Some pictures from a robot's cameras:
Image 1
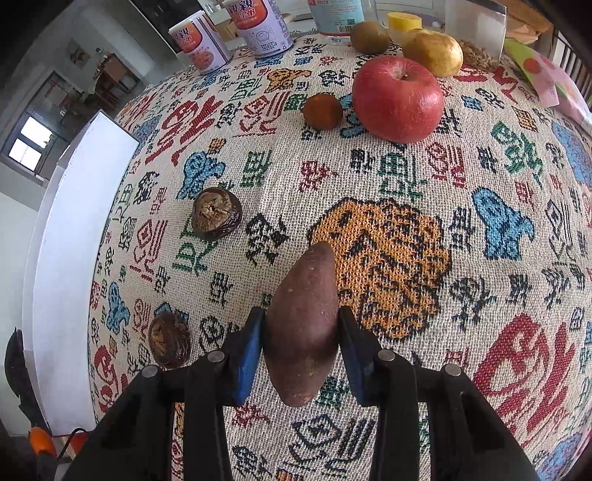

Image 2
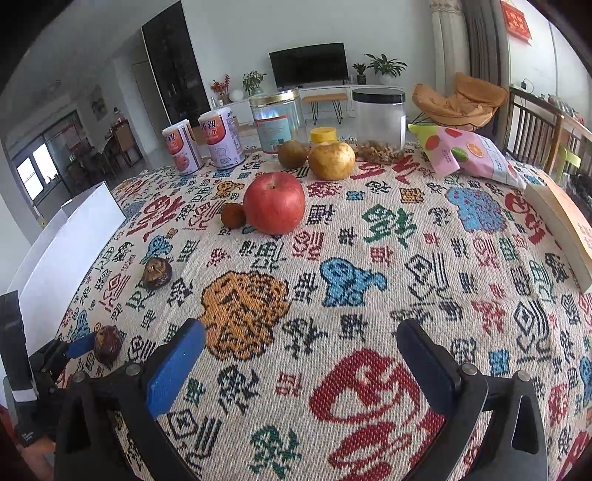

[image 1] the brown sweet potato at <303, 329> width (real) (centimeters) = 3
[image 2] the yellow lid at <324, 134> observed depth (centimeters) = 33
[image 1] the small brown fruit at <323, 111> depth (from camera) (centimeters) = 14
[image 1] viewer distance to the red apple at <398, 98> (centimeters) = 10
